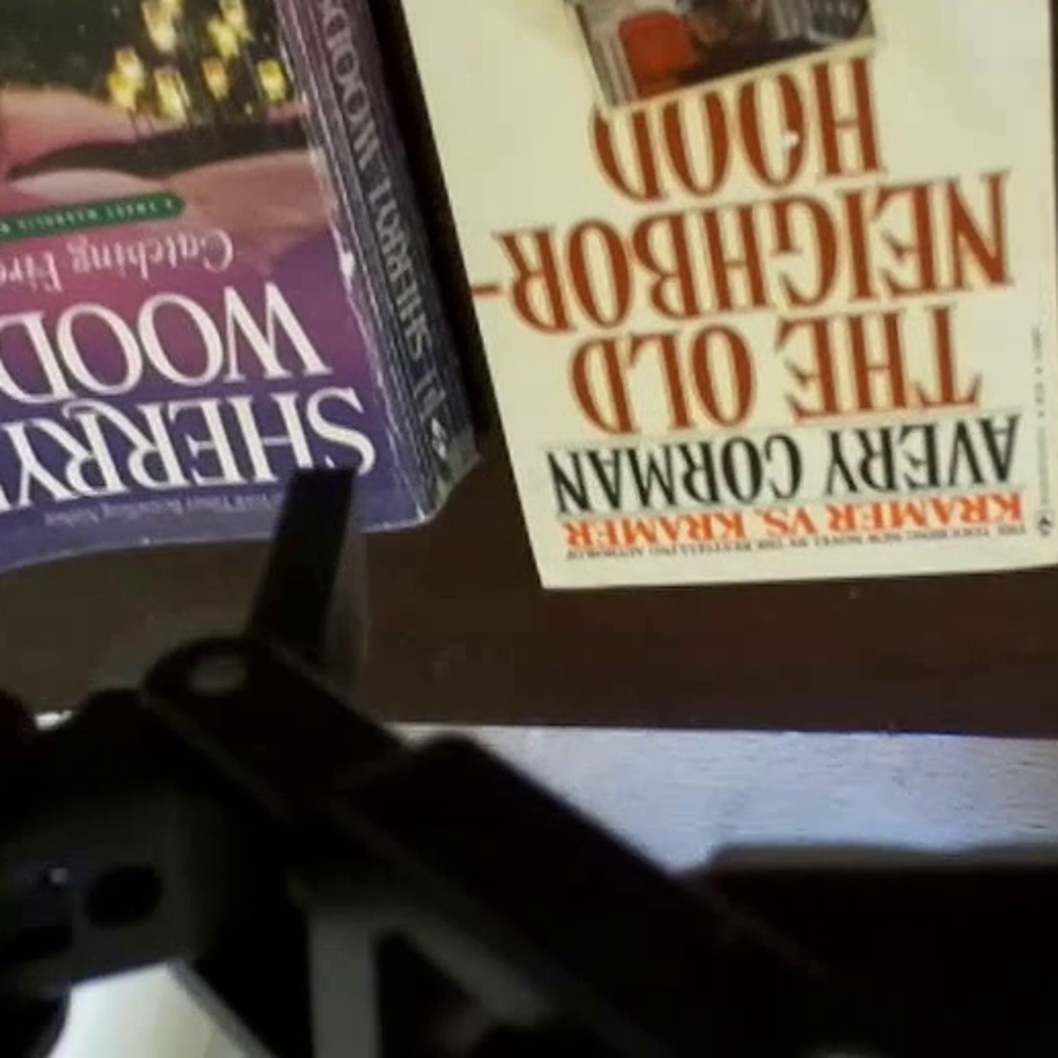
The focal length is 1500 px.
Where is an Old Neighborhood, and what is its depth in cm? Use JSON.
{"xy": [718, 95], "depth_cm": 26.4}
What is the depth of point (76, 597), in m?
0.38
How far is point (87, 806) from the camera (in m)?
0.11
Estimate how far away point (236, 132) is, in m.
0.27
